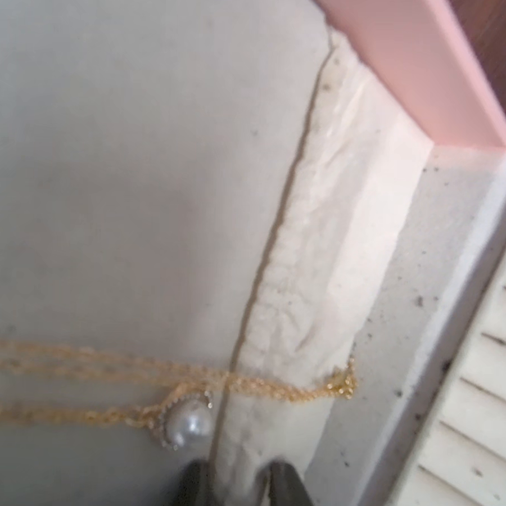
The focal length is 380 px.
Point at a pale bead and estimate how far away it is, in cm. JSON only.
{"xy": [189, 420], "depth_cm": 8.3}
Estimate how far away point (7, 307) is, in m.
0.061
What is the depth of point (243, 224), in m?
0.086
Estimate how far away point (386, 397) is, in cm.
11.8
